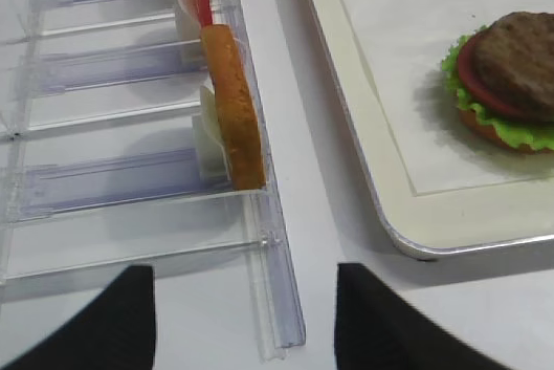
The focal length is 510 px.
The alignment correction needed for the tomato slice located at (x=484, y=95) in the tool frame is 0.152 m right and 0.002 m up.
The gripper's remaining advance to be level with the tomato slice located at (x=484, y=95) is 0.216 m.
